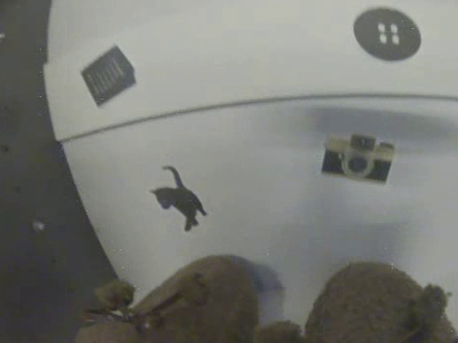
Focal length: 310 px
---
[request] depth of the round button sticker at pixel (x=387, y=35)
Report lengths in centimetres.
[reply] 34.8 cm
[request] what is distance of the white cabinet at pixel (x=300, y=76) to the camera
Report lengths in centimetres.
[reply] 39.8 cm
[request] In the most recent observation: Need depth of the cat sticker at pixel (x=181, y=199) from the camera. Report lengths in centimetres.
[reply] 51.0 cm
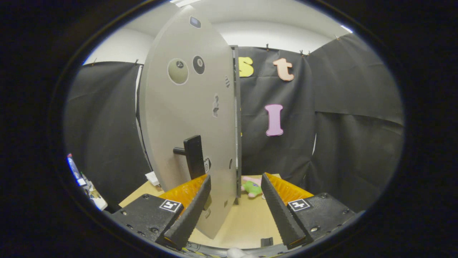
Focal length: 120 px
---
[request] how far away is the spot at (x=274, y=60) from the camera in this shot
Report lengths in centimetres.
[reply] 84.1 cm
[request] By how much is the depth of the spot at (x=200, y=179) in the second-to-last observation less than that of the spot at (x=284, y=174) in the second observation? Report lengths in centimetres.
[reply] 56.9 cm
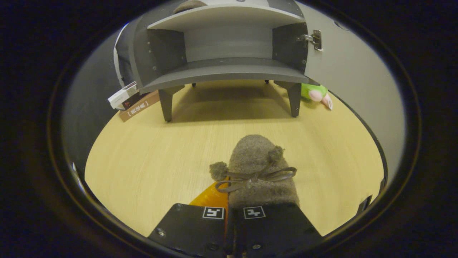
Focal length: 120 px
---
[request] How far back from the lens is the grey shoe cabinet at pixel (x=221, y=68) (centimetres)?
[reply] 21.5 cm
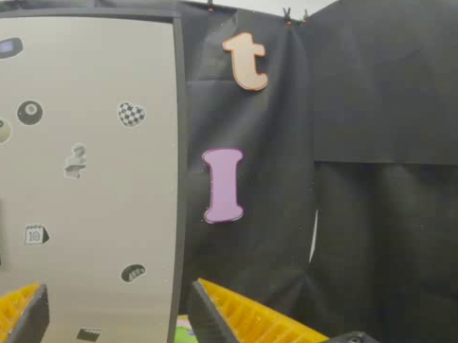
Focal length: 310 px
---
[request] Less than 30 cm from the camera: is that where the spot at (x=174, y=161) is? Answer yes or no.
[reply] No
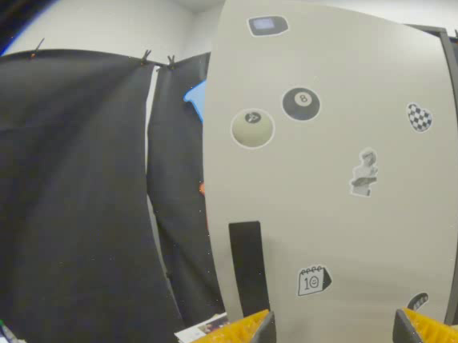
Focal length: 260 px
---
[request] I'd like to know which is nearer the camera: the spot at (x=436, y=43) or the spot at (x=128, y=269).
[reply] The spot at (x=436, y=43)
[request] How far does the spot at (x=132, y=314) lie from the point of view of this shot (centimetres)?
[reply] 91.8 cm
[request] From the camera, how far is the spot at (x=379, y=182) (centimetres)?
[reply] 26.3 cm
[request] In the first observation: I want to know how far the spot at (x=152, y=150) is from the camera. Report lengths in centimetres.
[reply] 48.5 cm
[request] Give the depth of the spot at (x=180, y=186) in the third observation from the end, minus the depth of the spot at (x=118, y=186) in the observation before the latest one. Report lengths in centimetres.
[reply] -33.3 cm
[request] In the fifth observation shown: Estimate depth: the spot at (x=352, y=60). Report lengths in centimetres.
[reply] 27.1 cm
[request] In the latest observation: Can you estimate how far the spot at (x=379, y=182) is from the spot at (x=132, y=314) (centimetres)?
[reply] 113.5 cm
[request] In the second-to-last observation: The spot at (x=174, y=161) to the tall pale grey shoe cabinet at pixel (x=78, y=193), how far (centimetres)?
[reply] 17.8 cm
